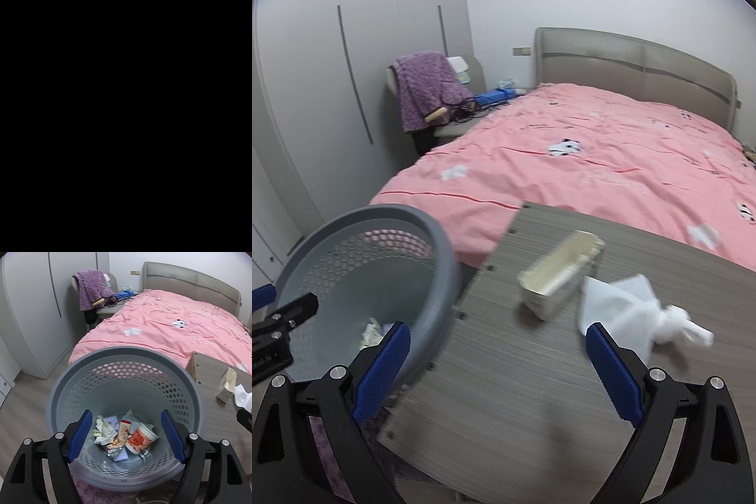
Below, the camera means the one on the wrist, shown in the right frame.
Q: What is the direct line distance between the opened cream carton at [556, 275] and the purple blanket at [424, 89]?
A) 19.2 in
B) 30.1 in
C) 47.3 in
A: C
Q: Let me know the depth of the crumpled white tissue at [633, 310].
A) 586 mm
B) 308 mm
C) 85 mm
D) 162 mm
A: D
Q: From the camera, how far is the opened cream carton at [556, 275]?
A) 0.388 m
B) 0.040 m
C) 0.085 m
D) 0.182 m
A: D
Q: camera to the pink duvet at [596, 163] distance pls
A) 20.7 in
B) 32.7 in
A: A
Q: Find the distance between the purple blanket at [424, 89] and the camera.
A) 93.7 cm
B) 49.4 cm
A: A
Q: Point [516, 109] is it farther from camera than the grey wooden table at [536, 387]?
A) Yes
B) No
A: A
